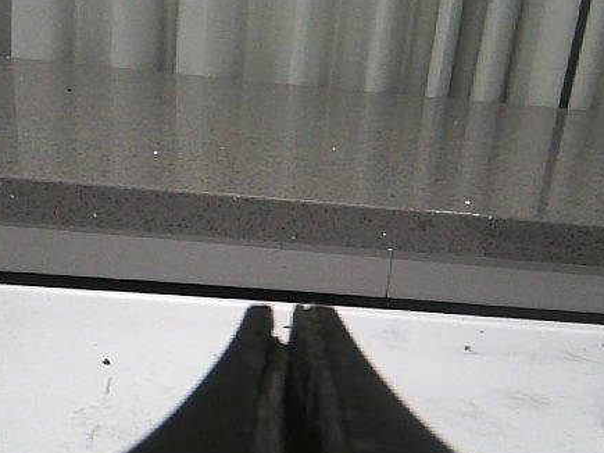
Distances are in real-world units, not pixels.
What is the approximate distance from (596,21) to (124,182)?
926mm

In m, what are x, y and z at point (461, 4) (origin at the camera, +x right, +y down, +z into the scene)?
(0.270, -0.375, 1.143)

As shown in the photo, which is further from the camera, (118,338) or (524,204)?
(524,204)

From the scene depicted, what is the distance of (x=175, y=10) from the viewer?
1156mm

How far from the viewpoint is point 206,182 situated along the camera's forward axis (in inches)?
23.42

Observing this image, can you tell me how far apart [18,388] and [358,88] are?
2.849 ft

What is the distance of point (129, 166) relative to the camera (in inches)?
24.50

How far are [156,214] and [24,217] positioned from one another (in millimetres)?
111

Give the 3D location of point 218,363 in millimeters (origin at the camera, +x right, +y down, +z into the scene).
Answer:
(-12, 20, 100)

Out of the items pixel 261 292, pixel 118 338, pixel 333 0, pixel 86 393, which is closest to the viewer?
pixel 86 393

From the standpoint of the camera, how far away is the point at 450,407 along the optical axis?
1.572 ft

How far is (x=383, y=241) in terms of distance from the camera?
23.28 inches

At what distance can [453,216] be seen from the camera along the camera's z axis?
1.915 ft

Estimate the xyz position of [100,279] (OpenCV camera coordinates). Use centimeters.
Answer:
(-17.9, 4.7, 60.7)

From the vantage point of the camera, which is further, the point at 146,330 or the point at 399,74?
the point at 399,74

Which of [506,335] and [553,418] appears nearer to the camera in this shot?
[553,418]

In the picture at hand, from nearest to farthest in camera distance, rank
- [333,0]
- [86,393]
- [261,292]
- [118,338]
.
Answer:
1. [86,393]
2. [118,338]
3. [261,292]
4. [333,0]

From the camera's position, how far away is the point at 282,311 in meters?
0.587

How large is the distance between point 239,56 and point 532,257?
73.1 centimetres

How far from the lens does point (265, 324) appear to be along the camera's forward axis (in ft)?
0.374

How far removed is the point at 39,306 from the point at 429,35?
0.844 metres

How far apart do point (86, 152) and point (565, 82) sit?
2.926 feet

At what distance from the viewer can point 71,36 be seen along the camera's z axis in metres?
1.148
